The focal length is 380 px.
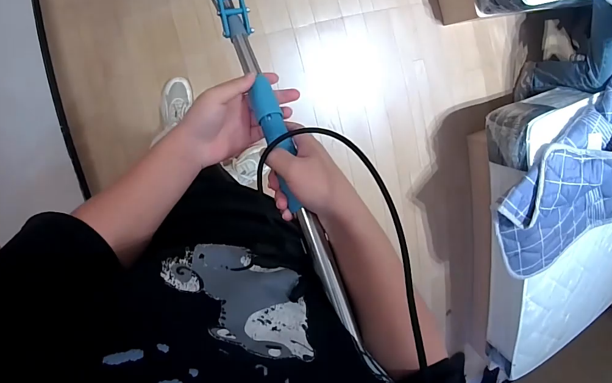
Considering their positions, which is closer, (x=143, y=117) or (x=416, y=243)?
(x=143, y=117)

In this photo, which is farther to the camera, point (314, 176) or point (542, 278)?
point (542, 278)

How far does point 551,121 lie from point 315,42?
0.92 meters

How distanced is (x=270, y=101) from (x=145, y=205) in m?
0.19

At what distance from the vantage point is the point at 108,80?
47.11 inches

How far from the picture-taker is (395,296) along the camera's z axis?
0.38 metres

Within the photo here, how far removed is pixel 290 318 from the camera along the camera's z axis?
0.32 metres

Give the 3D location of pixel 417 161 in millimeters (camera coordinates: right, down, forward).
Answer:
(483, -120, 1562)

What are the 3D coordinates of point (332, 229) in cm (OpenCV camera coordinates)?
(2.7, 3.8, 38.0)

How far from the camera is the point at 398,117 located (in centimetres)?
148.9

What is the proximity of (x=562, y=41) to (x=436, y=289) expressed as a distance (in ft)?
5.10

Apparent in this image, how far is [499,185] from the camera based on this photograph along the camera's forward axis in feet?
4.29

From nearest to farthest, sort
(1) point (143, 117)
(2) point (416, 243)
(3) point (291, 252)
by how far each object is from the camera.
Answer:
(3) point (291, 252) → (1) point (143, 117) → (2) point (416, 243)

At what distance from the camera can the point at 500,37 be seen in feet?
5.13

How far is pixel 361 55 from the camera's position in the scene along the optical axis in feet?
4.58

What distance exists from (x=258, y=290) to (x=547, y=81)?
1.74 m

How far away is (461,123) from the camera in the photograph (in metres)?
1.58

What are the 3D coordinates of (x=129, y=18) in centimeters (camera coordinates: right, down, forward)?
(-63.6, -62.5, 115.3)

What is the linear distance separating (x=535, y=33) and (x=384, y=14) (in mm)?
938

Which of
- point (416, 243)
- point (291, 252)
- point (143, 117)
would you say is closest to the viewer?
point (291, 252)

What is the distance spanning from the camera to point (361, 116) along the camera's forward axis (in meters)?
1.47

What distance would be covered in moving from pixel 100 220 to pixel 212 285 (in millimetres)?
138
